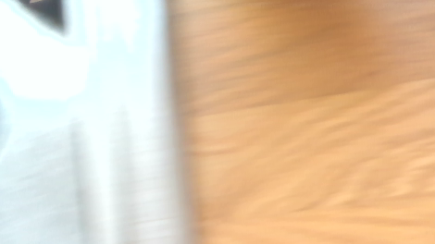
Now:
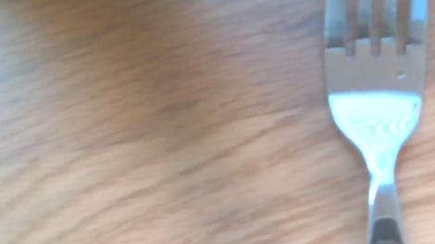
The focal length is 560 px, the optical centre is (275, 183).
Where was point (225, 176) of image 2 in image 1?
[395, 117]
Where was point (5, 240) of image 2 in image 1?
[262, 149]
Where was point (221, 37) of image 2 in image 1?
[397, 33]
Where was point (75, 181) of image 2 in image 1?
[305, 116]
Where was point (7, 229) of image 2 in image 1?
[264, 142]
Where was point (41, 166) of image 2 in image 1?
[285, 106]
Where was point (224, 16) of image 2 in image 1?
[400, 20]
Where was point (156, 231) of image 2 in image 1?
[352, 147]
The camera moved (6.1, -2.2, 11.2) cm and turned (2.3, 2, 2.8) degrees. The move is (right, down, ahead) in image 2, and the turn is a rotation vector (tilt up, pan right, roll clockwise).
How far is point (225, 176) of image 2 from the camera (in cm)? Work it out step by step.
Match in image 1: (395, 117)
Lens distortion: small
Corrected for the turn = (395, 117) rotated by (-2.3, -2, -2.8) degrees = (371, 135)
Disparity in x = 371 - 225 = 146 px
Pixels from centre = 371 - 275 = 96 px
Depth = (focal length * move right - pixels from centre * move ahead) / disparity = (560 * 6.1 - 96 * 11.2) / 146 = (3416 - 1075.2) / 146 = 2340.8 / 146 = 16.0 cm
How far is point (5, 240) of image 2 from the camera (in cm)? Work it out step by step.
Match in image 1: (262, 149)
Lens distortion: small
Corrected for the turn = (262, 149) rotated by (-2.3, -2, -2.8) degrees = (241, 173)
Disparity in x = 241 - 5 = 236 px
Pixels from centre = 241 - 275 = -34 px
Depth = (focal length * move right - pixels from centre * move ahead) / disparity = (560 * 6.1 - (-34) * 11.2) / 236 = (3416 - (-380.8)) / 236 = 3796.8 / 236 = 16.1 cm
